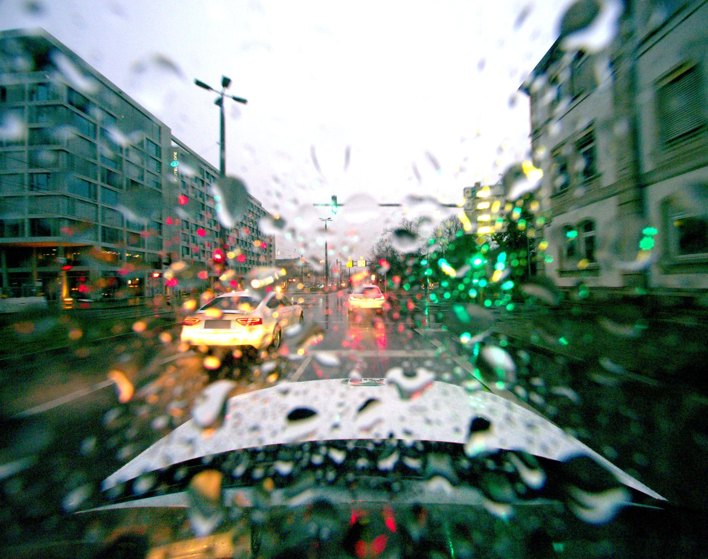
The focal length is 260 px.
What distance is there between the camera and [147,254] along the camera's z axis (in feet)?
164

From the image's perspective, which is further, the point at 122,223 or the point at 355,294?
the point at 122,223

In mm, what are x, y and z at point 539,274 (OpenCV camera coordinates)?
(9732, -154, 14242)

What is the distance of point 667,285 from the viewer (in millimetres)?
8469

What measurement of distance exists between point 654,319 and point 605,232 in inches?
142

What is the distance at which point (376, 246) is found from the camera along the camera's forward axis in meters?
65.2

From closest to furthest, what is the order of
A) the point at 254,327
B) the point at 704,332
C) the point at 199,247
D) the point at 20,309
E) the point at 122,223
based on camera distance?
the point at 254,327, the point at 704,332, the point at 20,309, the point at 122,223, the point at 199,247

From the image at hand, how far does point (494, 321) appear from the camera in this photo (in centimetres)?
1012

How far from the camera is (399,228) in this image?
68.5 meters

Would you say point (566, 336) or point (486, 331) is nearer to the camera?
point (566, 336)

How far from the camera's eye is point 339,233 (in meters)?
64.7

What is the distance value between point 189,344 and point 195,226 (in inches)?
2669

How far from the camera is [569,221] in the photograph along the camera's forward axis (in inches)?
479

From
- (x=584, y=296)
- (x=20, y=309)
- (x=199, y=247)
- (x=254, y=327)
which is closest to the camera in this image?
(x=254, y=327)

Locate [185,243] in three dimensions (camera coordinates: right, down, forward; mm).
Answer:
(-37634, -7420, 57562)

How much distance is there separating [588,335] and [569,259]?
7700 millimetres

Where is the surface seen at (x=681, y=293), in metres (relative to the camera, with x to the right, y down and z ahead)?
(9.81, 0.45, 8.05)

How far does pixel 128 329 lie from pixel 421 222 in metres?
12.1

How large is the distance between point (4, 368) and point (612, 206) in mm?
17799

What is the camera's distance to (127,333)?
26.3 ft

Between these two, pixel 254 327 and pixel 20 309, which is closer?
pixel 254 327

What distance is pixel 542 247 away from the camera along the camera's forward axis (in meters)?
14.0

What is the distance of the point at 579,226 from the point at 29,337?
20.3 metres
